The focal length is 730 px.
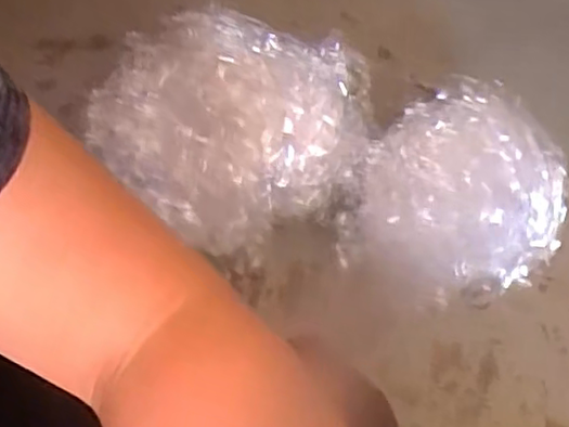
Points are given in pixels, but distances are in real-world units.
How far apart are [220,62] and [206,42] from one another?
3.0 cm

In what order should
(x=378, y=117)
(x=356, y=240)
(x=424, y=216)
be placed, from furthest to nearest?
(x=378, y=117), (x=356, y=240), (x=424, y=216)

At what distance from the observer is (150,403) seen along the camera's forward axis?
0.925ft

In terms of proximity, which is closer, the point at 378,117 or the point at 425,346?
the point at 425,346

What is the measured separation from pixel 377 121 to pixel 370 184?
0.690ft

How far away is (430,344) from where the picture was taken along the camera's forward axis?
83.9cm

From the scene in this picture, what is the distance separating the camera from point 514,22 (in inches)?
53.00

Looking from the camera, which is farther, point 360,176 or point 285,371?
point 360,176

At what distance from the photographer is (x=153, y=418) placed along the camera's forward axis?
0.280m

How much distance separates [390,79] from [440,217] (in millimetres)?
300

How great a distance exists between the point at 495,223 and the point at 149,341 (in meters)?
0.561

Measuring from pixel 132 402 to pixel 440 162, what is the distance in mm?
552

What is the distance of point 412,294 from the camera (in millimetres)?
848

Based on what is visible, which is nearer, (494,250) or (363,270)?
(494,250)

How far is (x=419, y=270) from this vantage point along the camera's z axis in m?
0.825

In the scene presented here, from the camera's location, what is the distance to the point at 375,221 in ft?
2.671

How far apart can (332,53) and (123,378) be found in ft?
2.172

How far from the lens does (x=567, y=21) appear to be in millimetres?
1247

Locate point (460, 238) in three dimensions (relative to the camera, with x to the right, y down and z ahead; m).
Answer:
(0.190, 0.028, 0.780)

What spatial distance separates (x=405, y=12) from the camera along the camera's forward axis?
1.513 metres

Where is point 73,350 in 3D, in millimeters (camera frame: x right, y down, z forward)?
(-80, 52, 278)

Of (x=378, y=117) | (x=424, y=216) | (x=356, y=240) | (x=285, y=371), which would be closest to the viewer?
(x=285, y=371)

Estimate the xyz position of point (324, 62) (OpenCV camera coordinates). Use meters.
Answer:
(0.048, -0.180, 0.866)
